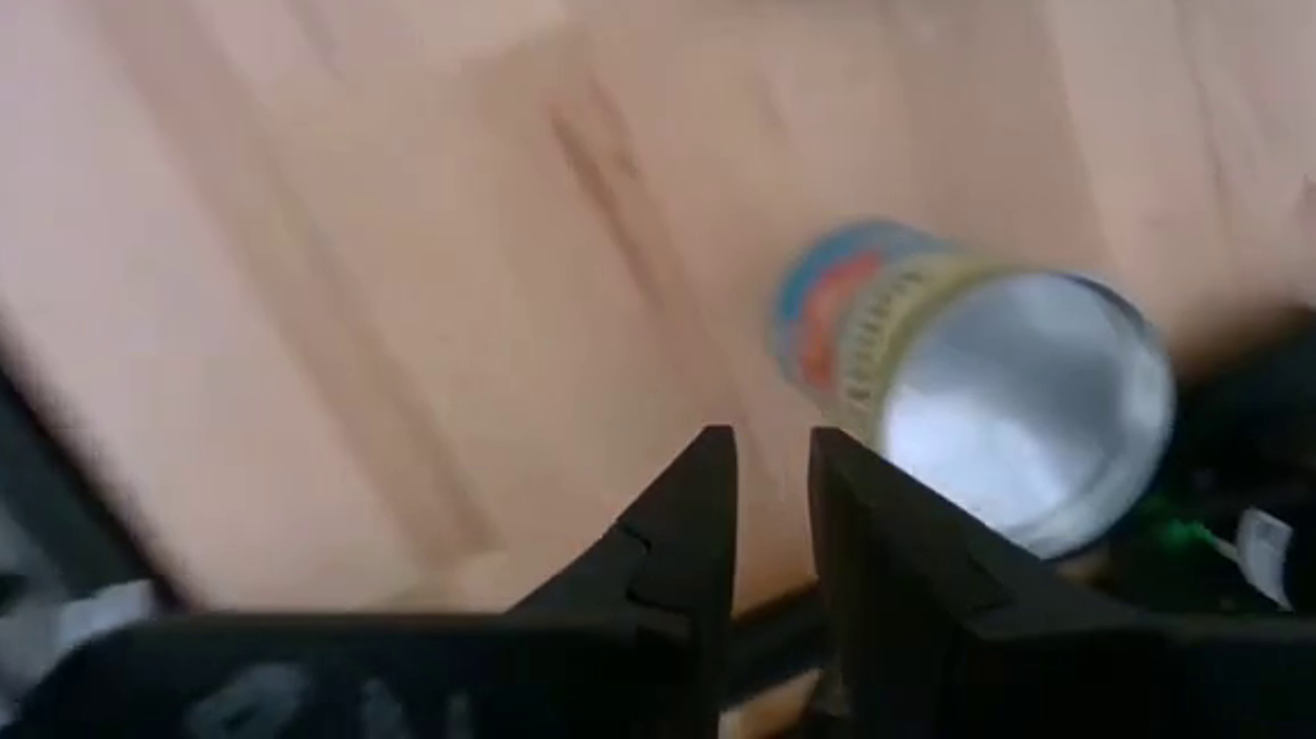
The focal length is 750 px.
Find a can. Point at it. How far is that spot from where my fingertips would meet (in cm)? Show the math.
Where the fingertips would meet: at (779, 456), depth ~ 10.9 cm
Can: at (981, 363), depth ~ 15.9 cm
Forward = object depth - fingertip depth = 15.9 - 10.9 = 5.0 cm
Right of the fingertips ~ 4.9 cm
Down from the fingertips ~ -1.1 cm
Straight-line distance = sqrt(forward**2 + right**2 + down**2) = sqrt(5.0**2 + 4.9**2 + (-1.1)**2) = 7.1 cm
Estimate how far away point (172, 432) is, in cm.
23.4
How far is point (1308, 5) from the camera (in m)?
0.244
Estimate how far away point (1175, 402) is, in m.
0.267
